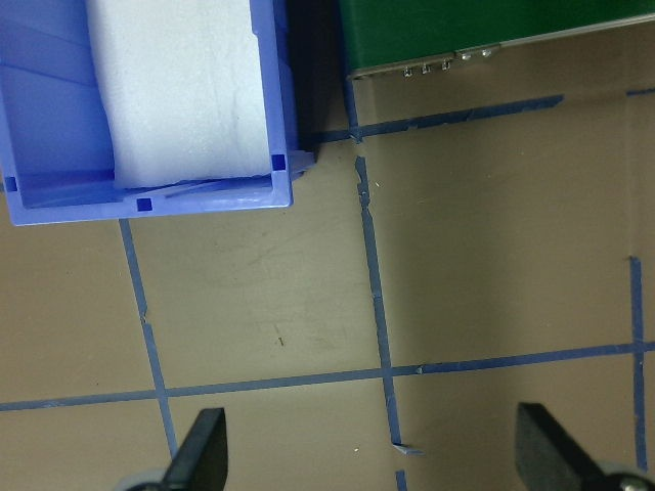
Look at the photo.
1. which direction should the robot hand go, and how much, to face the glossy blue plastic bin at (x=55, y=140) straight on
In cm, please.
Go 22.2 cm to the left and 11.5 cm up.
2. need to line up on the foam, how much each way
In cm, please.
Move the gripper 14.2 cm to the left and 17.7 cm up.
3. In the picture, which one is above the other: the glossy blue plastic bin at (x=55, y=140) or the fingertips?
In the picture, the glossy blue plastic bin at (x=55, y=140) is above the fingertips.
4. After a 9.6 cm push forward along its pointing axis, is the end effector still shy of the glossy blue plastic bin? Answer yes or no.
yes
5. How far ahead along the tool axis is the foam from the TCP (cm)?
Still 25.9 cm.
